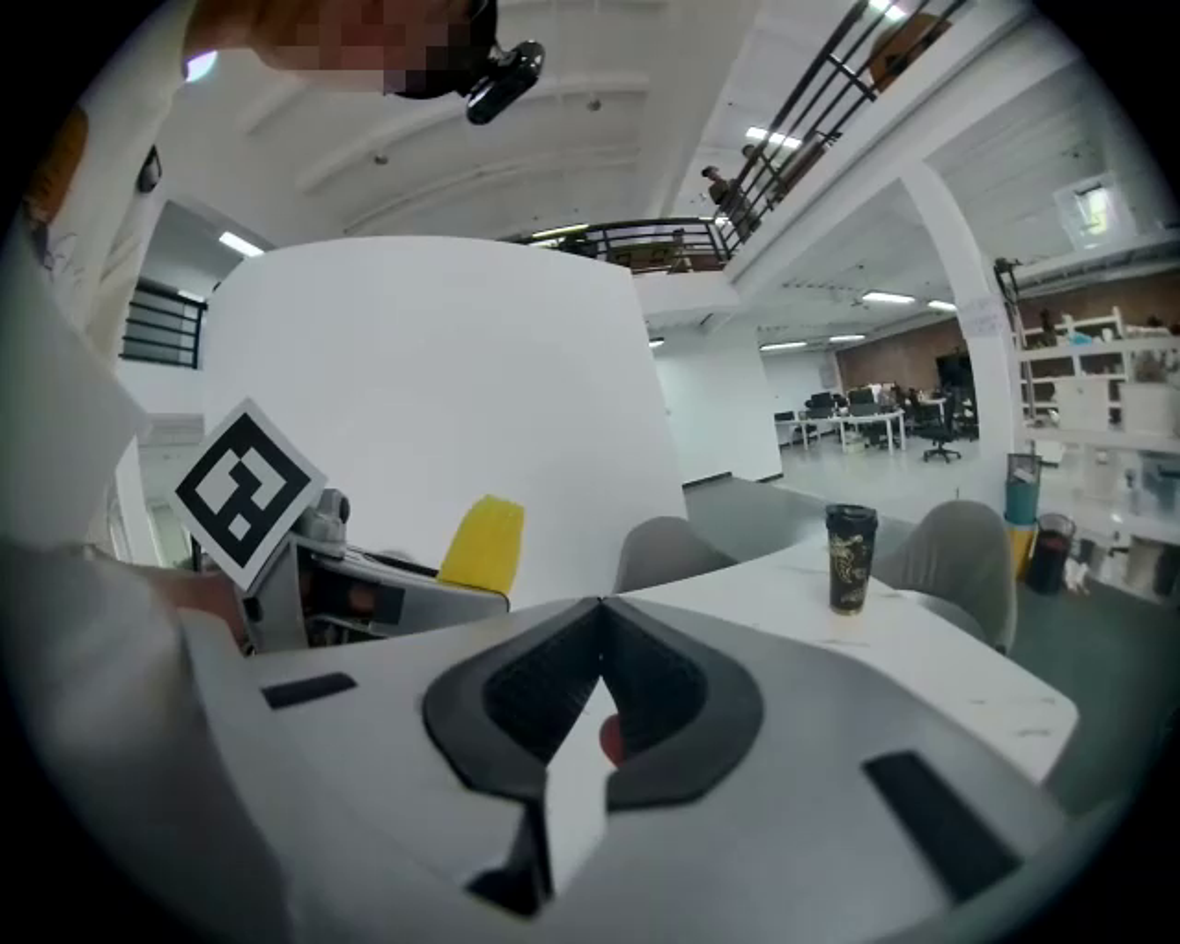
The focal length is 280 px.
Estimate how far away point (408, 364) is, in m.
1.289
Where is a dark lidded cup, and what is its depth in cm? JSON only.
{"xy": [849, 554], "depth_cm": 34.8}
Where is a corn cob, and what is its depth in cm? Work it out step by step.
Position in the image: (482, 546)
Endpoints: (454, 535), (520, 554)
Size in pixels = sqrt((520 - 454)**2 + (554 - 535)**2) = 69 px
Physical size ~ 4.7 cm
Distance from the camera = focal length * physical size / size in pixels = 280 * 4.7 / 69 = 19.1 cm
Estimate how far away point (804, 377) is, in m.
4.648
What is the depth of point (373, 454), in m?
1.323
